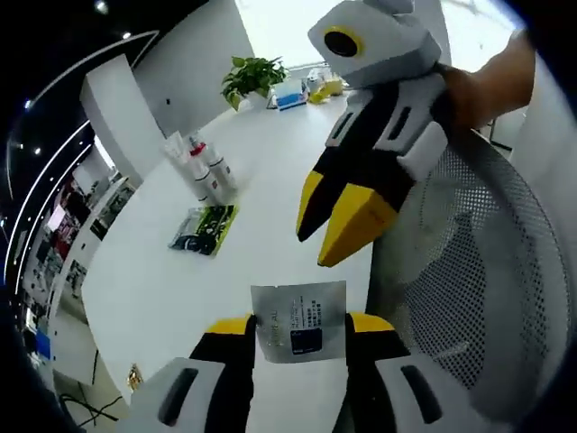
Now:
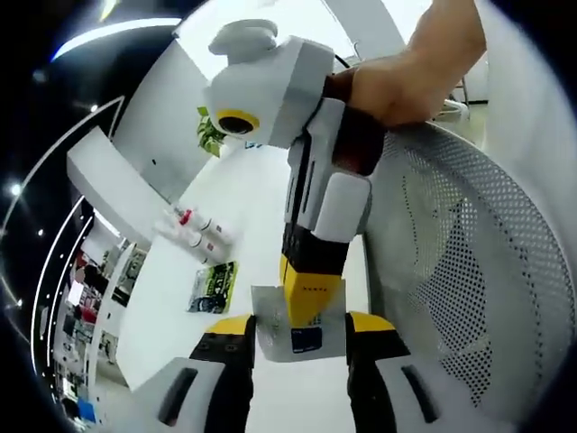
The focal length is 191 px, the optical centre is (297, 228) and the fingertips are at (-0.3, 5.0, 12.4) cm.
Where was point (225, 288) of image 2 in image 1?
[219, 230]
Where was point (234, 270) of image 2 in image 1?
[233, 214]
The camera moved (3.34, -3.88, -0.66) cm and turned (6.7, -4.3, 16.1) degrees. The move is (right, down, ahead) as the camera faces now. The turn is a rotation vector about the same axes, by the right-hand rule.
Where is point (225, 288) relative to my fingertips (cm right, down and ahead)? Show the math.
Match in image 1: (219, 230)
Lens distortion: too large to triangulate
Depth by eye ≈ 34.3 cm
Right of the camera ≈ -14.0 cm
Down from the camera ≈ 11.6 cm
Offset = (right, down, depth) − fingertips = (-14.0, 11.6, 34.3) − (-0.3, 5.0, 12.4) = (-13.7, 6.6, 21.9) cm
Would closing now pinch that exact spot? no
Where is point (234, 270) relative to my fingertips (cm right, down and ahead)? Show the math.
Match in image 1: (233, 214)
Lens distortion: too large to triangulate
Depth by eye ≈ 36.2 cm
Right of the camera ≈ -12.5 cm
Down from the camera ≈ 8.3 cm
Offset = (right, down, depth) − fingertips = (-12.5, 8.3, 36.2) − (-0.3, 5.0, 12.4) = (-12.2, 3.3, 23.8) cm
Would closing now pinch that exact spot? no
